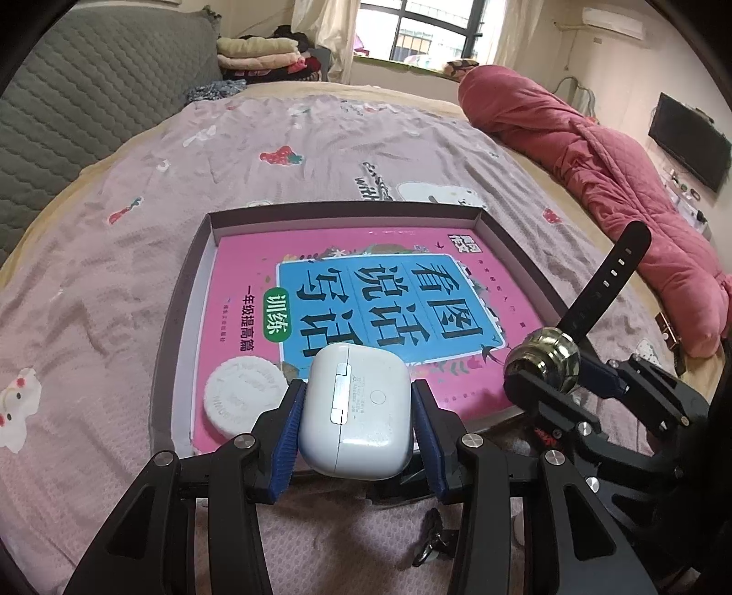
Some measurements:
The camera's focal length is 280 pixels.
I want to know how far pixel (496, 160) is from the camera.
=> 559 millimeters
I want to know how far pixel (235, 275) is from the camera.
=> 217 millimeters
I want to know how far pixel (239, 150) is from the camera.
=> 394 millimeters
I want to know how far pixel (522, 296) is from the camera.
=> 244 millimeters
